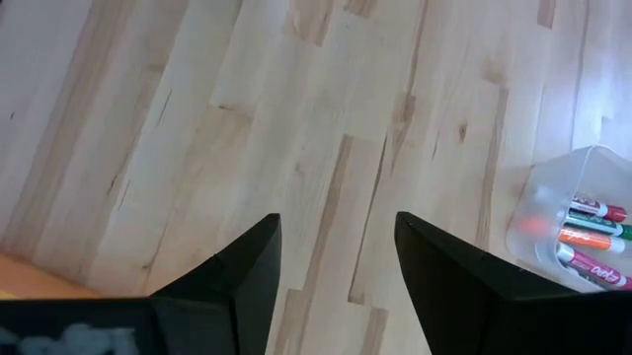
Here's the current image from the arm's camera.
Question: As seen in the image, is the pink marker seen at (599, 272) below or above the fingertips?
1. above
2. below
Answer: 2

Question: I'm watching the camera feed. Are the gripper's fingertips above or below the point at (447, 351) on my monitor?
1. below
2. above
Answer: 2

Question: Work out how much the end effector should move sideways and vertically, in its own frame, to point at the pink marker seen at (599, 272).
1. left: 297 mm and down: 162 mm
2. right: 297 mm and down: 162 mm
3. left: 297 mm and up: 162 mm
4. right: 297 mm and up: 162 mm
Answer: 2

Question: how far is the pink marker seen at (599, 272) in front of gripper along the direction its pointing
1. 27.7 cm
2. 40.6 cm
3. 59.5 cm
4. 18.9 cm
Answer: 4

